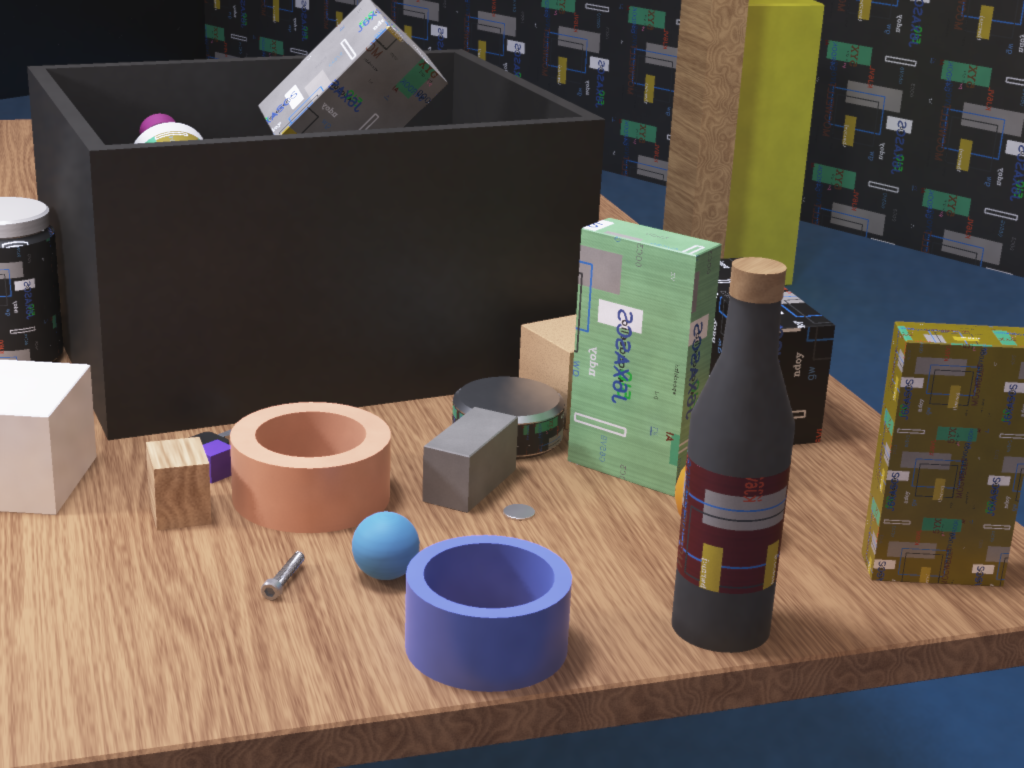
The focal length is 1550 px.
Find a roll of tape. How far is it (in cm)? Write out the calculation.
Position in the image: (487, 634)
Endpoints: (405, 611), (569, 615)
Size in the image = √((569 − 405)² + (615 − 611)²) = 164 px
Physical size ≈ 9.3 cm
Depth = focal length × physical size ÷ size in the image = 1550 × 9.3 ÷ 164 = 87.9 cm
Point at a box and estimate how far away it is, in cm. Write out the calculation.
Position in the image: (947, 456)
Endpoints: (932, 582), (969, 325)
Size in the image = √((969 − 932)² + (582 − 325)²) = 260 px
Physical size ≈ 17.0 cm
Depth = focal length × physical size ÷ size in the image = 1550 × 17.0 ÷ 260 = 101.3 cm
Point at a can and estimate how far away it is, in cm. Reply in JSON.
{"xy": [519, 402], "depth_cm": 116.5}
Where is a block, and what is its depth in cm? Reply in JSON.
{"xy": [469, 459], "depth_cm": 105.5}
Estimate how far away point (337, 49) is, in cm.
121.6
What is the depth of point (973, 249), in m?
3.654
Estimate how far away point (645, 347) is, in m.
1.084
